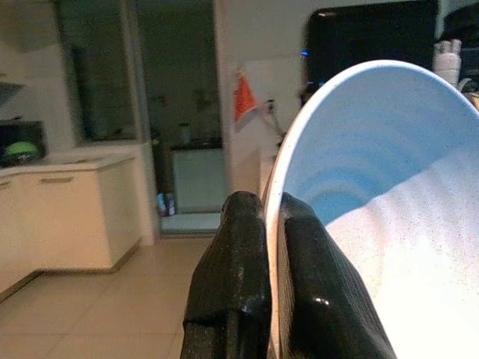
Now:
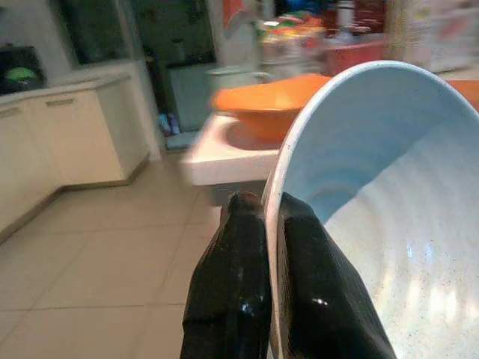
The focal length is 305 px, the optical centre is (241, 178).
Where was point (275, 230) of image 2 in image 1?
moved
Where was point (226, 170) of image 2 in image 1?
out of view
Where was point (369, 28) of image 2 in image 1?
hidden
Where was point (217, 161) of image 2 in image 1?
out of view
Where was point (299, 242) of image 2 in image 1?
on the gripper
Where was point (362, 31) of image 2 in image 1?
hidden
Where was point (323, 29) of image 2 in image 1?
hidden
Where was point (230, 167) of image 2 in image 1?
out of view
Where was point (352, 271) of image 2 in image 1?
on the gripper
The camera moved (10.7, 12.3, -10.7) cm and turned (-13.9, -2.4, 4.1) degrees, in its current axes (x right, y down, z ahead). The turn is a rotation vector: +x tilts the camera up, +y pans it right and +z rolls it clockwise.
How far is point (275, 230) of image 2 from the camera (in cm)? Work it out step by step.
Same point in image 1: it moved, so can't triangulate
Depth by eye ≈ 8.0 cm
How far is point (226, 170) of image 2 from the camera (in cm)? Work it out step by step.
Same point in image 1: out of view, so can't triangulate
Depth by eye ≈ 39.5 cm
